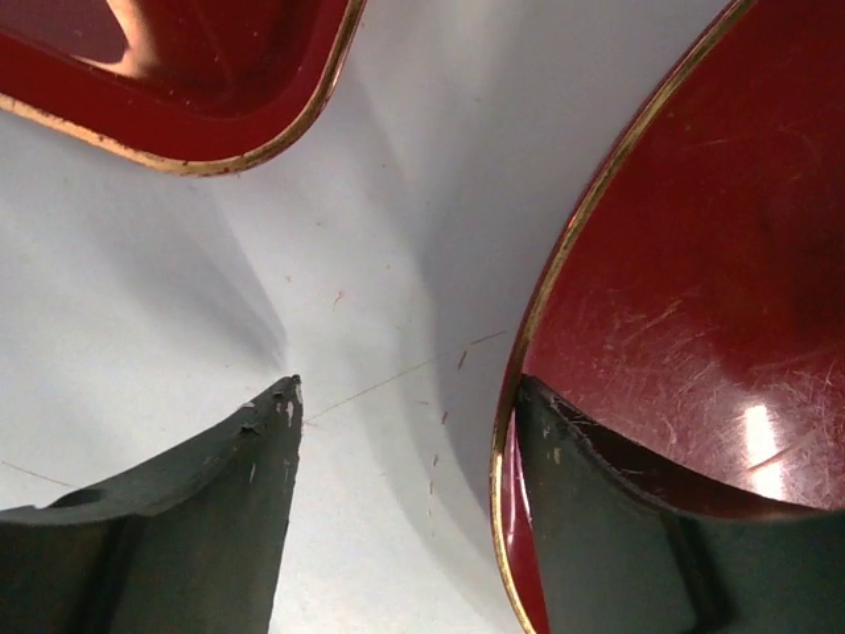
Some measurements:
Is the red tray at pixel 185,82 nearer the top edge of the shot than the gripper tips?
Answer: yes
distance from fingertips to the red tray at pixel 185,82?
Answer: 3 in
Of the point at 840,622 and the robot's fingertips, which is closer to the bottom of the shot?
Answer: the point at 840,622
